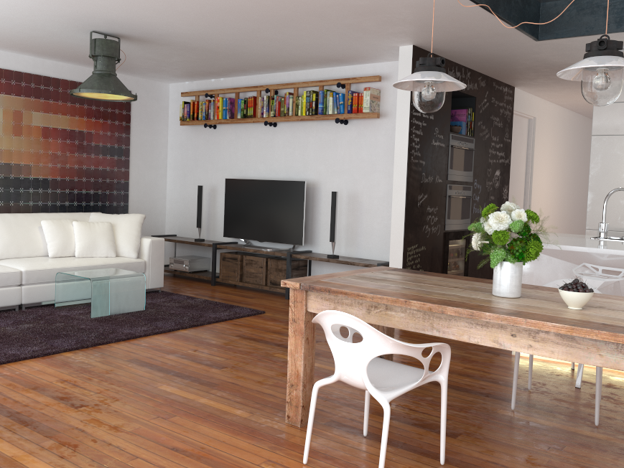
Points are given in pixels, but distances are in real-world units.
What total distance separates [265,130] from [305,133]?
0.61m

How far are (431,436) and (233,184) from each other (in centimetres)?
490

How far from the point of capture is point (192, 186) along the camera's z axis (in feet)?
27.1

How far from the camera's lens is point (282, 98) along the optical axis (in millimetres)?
7087

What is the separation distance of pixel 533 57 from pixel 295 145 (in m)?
2.69

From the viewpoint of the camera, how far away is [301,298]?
3180mm

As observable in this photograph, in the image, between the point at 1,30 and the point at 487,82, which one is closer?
the point at 1,30

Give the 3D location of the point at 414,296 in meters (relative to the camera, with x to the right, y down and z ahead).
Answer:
(0.46, 0.28, 2.86)

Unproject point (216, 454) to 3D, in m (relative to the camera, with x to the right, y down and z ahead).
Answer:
(-0.42, 0.98, 2.87)

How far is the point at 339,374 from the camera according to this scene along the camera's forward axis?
8.87ft

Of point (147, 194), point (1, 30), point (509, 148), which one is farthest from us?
point (147, 194)

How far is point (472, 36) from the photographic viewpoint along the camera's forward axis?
5211 mm

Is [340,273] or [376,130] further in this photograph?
[376,130]

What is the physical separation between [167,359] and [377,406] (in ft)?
5.16

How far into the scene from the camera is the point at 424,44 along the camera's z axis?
558 centimetres

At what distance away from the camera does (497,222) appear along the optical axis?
2878 millimetres

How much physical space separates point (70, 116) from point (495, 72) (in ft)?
15.8

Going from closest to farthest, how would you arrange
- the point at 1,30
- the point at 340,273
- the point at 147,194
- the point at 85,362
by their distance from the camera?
the point at 340,273 < the point at 85,362 < the point at 1,30 < the point at 147,194

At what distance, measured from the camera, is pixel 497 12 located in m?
4.50

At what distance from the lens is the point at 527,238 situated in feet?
9.59

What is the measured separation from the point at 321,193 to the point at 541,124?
3424 millimetres

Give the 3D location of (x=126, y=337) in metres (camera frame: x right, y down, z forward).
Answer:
(-1.40, 0.78, 4.84)

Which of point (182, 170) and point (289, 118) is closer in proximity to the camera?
point (289, 118)
